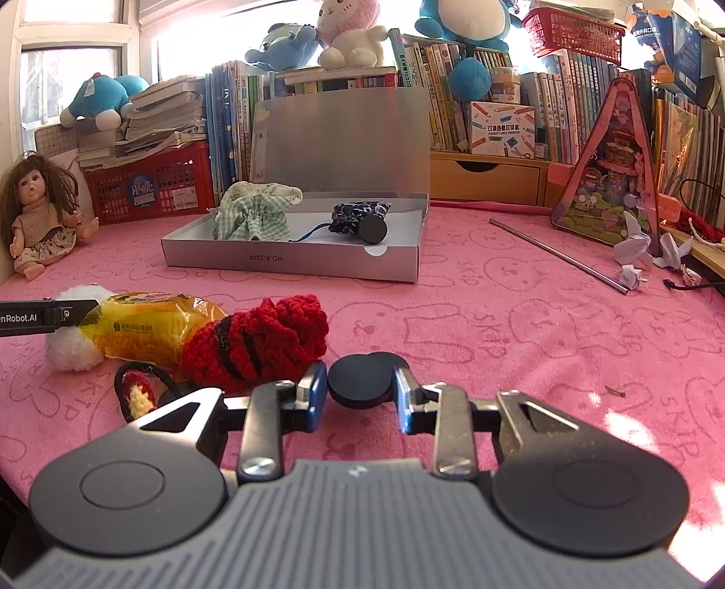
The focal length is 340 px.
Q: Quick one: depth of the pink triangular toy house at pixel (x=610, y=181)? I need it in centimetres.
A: 36.3 cm.
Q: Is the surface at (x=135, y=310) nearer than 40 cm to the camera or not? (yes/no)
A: Yes.
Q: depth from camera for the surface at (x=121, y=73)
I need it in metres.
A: 0.638 m.
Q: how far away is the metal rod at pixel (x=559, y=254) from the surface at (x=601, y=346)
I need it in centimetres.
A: 17.8 cm.
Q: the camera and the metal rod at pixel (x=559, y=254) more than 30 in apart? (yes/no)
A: No.
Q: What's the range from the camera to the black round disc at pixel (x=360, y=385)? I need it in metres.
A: 0.137 m.
